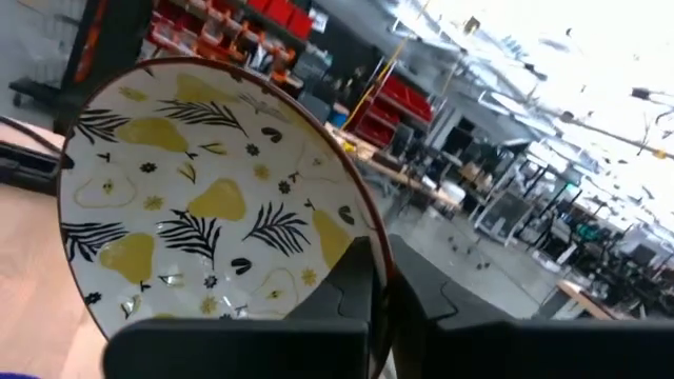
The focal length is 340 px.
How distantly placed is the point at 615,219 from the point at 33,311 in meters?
5.424

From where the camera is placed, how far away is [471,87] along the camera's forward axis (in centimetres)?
482.2

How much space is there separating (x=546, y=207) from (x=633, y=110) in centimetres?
150.6

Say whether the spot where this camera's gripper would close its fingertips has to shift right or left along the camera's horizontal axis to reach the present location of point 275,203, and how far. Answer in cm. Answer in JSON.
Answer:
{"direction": "left", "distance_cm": 3.7}

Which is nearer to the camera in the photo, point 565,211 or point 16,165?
point 16,165

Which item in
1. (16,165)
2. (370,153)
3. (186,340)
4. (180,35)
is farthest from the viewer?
(370,153)

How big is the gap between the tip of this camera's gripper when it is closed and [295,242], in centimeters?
4.2

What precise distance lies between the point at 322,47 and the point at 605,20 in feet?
10.327

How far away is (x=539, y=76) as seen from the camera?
450.3cm

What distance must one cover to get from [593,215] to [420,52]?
316.5cm

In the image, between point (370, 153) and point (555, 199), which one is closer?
point (370, 153)

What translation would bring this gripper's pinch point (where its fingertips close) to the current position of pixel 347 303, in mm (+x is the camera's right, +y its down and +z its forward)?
(-9, 2, -47)

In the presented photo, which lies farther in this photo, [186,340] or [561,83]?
[561,83]

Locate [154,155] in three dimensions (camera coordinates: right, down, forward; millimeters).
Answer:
(-78, -16, 143)

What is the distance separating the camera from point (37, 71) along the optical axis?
7.864ft

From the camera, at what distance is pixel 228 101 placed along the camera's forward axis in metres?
0.120

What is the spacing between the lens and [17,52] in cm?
245.4

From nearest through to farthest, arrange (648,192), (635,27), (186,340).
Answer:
(186,340) < (635,27) < (648,192)

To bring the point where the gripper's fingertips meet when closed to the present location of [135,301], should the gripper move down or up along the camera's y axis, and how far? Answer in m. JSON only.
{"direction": "down", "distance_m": 0.029}

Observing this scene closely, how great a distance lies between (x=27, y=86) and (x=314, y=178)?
9.672 ft

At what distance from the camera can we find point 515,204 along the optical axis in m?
4.223

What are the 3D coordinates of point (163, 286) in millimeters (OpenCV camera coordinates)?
(-78, 42, 150)

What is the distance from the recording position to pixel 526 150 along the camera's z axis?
15.652ft

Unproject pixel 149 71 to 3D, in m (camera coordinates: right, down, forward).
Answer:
(-0.065, -0.042, 0.115)

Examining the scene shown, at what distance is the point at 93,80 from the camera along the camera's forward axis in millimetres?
1992

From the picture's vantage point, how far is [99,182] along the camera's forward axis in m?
0.143

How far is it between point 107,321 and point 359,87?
4387 mm
